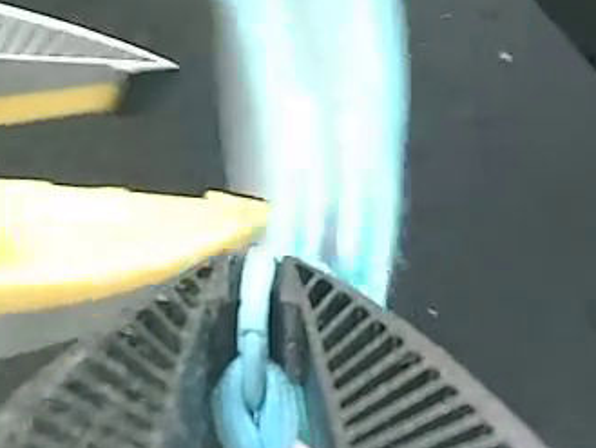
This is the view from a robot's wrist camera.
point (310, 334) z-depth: 11.1 centimeters.
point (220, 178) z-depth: 38.7 centimeters.
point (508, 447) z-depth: 8.9 centimeters.
